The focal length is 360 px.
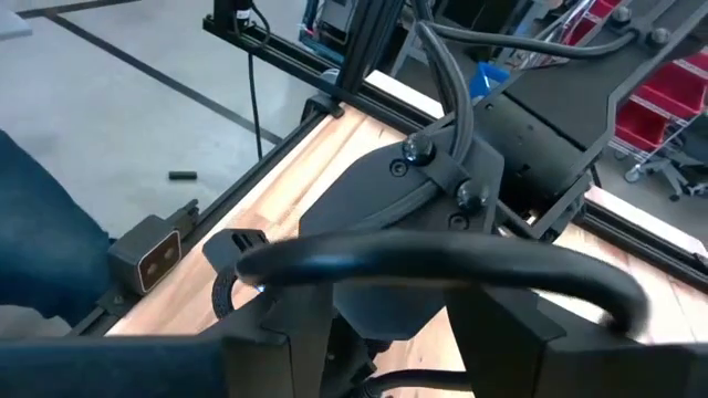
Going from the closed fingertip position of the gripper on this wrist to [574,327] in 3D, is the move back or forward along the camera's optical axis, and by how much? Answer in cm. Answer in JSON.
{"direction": "back", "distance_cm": 4.7}

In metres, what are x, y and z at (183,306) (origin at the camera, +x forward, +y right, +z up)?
(0.295, -0.143, -0.089)

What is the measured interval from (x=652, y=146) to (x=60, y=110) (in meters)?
3.838

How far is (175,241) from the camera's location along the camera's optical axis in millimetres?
288

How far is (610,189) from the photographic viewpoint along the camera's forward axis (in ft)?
9.016

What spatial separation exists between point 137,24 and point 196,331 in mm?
2391

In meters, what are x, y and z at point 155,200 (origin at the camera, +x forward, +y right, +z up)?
(1.309, -0.736, -0.003)

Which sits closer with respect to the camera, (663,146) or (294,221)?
(294,221)

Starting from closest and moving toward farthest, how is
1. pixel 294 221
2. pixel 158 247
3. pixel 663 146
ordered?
pixel 158 247 → pixel 294 221 → pixel 663 146

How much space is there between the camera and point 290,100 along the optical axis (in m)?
2.055

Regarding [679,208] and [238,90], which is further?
[679,208]

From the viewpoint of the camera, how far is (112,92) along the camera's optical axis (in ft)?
5.318

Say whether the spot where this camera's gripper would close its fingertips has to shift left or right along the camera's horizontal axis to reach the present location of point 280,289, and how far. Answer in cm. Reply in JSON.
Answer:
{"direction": "left", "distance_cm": 2.6}

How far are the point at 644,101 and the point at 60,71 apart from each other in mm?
3734

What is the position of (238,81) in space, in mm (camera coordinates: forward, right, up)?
(2025, -665, 673)

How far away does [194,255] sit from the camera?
0.329 metres

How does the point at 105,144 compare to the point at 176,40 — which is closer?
the point at 105,144

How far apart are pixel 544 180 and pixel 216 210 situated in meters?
0.318

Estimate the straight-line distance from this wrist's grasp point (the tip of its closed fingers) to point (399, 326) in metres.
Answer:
0.022

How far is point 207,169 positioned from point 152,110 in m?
0.448

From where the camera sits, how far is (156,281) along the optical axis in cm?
29.0

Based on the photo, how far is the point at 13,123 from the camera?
132.8cm

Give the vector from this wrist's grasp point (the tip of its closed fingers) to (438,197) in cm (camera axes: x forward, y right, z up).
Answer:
(0.8, 1.7, 1.9)

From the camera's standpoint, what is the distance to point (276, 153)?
466mm

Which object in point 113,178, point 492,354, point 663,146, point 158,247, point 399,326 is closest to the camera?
point 492,354

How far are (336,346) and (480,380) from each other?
0.081 metres

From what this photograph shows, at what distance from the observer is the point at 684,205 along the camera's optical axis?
299.6 cm
